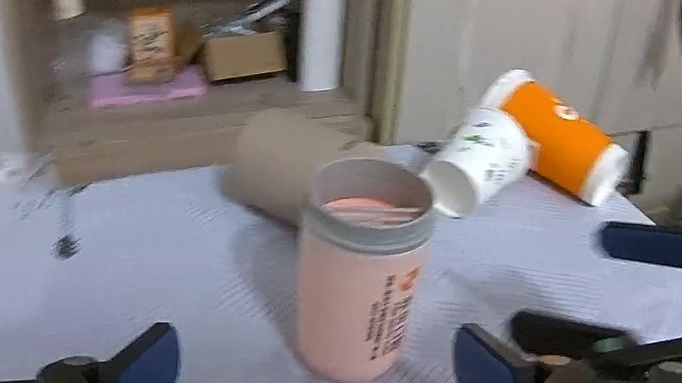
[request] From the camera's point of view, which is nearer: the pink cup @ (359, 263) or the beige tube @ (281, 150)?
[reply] the pink cup
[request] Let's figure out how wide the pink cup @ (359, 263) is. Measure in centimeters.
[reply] 5.6 cm
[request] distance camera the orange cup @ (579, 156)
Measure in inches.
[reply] 17.4 in
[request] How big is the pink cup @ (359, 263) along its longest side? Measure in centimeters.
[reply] 11.9 cm
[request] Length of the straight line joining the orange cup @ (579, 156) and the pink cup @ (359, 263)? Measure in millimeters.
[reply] 306 mm
